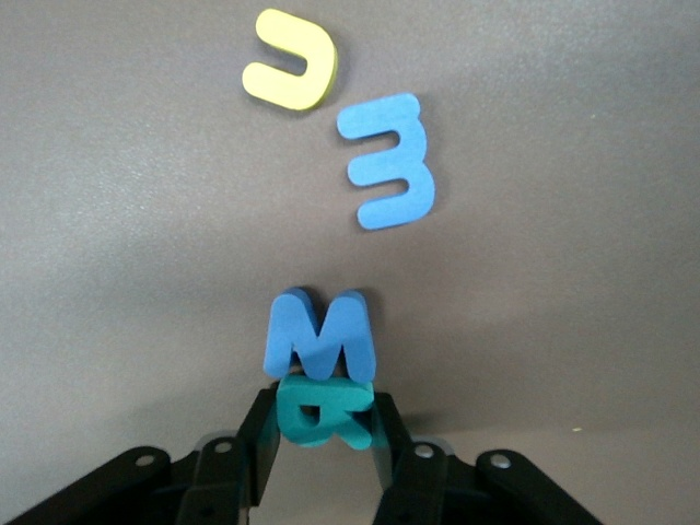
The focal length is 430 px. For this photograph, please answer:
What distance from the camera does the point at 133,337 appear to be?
0.158m

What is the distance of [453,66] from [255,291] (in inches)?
3.73

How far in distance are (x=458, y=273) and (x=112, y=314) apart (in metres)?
0.126

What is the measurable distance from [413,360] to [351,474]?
55 millimetres

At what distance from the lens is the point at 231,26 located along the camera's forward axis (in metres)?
0.125

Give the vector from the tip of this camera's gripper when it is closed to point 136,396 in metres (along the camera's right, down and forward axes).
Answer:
(-0.075, -0.011, 0.001)

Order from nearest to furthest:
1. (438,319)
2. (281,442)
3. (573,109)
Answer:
(573,109) → (438,319) → (281,442)

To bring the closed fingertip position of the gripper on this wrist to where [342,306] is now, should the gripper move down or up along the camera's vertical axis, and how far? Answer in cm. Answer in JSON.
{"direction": "up", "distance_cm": 5.0}

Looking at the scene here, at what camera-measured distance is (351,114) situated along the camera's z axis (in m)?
0.122

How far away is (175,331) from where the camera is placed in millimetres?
155

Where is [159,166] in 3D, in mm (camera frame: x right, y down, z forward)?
(-64, -33, 139)

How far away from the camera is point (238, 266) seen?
14.5 cm

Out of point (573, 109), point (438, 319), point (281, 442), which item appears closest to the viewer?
point (573, 109)

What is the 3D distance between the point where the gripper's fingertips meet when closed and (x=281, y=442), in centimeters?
1.8

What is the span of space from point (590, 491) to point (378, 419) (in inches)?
3.43

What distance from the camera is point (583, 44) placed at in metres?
0.116

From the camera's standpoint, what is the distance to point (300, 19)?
116 millimetres

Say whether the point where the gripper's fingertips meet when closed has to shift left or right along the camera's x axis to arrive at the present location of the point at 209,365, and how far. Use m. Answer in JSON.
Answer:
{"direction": "left", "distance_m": 0.043}

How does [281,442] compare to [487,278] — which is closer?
[487,278]

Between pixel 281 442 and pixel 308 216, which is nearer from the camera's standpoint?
pixel 308 216

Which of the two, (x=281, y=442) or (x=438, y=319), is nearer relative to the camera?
(x=438, y=319)

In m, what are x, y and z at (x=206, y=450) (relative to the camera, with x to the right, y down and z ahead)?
(-0.041, 0.051, 0.116)

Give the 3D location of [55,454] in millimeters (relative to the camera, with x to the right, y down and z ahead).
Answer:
(-126, 79, 178)

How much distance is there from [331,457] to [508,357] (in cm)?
7.6

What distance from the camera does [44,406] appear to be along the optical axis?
0.172 meters

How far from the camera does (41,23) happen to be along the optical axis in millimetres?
130

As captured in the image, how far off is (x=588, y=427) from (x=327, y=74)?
145mm
